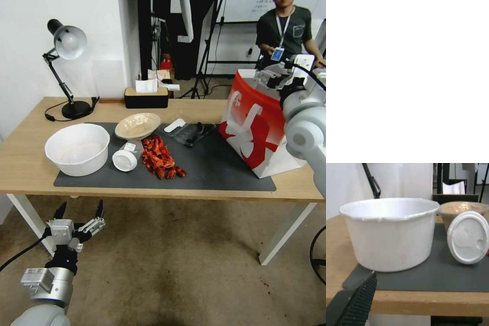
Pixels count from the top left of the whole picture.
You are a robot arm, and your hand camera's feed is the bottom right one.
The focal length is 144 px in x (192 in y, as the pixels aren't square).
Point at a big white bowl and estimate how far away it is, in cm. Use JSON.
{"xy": [390, 234], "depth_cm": 27.2}
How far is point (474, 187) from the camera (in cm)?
243.7
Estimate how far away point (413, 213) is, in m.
0.45
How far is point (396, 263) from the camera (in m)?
0.30
